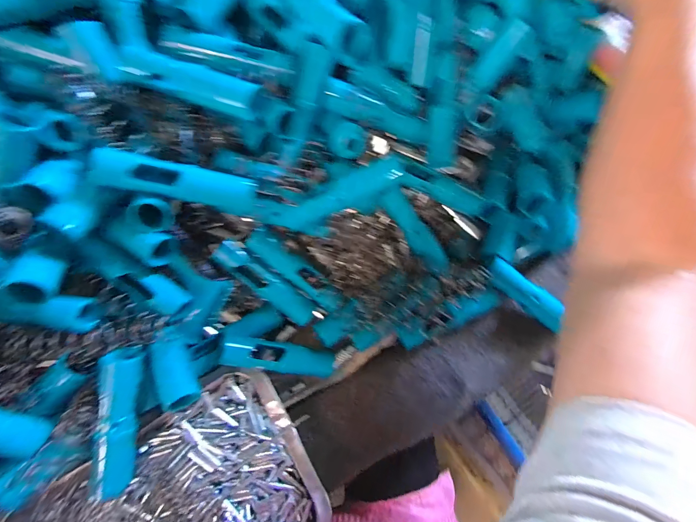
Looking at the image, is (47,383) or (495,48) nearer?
(47,383)

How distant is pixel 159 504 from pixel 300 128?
0.371 m

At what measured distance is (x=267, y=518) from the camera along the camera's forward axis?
0.293 m

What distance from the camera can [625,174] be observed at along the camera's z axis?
235 millimetres

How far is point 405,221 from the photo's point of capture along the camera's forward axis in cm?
36.3

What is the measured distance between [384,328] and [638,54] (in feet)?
1.054

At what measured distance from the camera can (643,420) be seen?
0.520 feet

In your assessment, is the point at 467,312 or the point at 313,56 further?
the point at 467,312

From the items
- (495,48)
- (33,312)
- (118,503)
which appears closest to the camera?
(33,312)

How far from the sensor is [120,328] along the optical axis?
0.286 metres

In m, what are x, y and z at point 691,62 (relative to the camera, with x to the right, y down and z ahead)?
(0.228, -0.131, 0.210)

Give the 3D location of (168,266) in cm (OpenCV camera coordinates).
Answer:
(-16.7, 0.5, 30.2)

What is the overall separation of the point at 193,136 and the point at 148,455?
304mm

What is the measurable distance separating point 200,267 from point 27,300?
0.124 m

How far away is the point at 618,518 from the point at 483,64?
375 millimetres

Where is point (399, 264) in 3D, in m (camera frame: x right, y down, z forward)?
(0.064, 0.004, 0.393)

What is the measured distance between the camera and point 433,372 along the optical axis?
353 mm

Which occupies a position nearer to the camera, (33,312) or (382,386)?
(33,312)

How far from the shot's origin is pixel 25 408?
270 mm

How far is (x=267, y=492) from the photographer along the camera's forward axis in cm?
29.7

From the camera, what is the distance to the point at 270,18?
31.9cm

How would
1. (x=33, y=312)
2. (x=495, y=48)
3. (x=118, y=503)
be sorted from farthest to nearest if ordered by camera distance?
1. (x=495, y=48)
2. (x=118, y=503)
3. (x=33, y=312)

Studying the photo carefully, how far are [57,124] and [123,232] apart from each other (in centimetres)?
10.1
